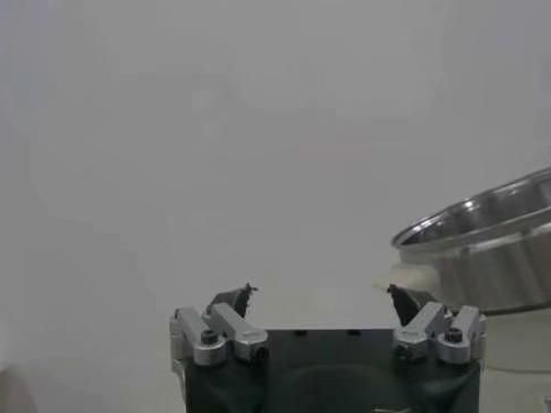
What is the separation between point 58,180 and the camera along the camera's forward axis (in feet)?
1.973

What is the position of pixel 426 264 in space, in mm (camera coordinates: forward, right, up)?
(327, 138, -53)

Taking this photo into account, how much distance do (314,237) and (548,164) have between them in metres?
0.500

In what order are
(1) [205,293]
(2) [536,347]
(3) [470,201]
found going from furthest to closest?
1. (1) [205,293]
2. (3) [470,201]
3. (2) [536,347]

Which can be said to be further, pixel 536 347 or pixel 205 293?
pixel 205 293

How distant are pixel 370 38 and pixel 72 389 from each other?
0.771m

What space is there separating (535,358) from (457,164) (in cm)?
46.6

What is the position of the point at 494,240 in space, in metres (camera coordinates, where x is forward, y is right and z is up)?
(0.276, 0.172, -0.027)

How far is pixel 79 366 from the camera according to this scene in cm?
62.3

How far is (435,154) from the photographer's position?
67.0cm

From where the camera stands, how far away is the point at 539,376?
0.281 m

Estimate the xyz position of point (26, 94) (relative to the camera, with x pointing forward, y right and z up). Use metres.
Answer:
(0.585, -0.377, 0.170)

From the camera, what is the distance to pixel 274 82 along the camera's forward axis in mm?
616

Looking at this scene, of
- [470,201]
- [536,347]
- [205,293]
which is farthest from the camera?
[205,293]

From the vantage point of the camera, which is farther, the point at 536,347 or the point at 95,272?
the point at 95,272

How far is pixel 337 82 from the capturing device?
24.68 inches

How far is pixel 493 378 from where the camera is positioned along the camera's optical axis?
0.305 m

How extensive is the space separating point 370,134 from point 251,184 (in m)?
0.230

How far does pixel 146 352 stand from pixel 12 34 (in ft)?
1.743

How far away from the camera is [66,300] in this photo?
2.025ft

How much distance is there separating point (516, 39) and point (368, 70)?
0.333 metres

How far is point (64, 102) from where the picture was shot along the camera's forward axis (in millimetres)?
591

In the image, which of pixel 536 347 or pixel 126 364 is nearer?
pixel 536 347
